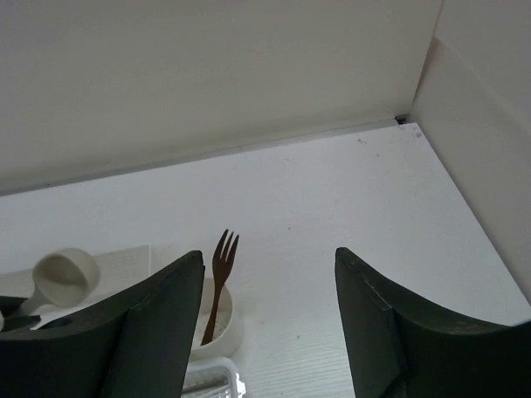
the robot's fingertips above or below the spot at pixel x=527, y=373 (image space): above
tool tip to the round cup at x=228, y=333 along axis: 4.9 cm
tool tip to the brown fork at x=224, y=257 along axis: 11.0 cm
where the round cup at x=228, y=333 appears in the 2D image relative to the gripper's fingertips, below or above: below
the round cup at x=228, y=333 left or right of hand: left
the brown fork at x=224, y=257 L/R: left
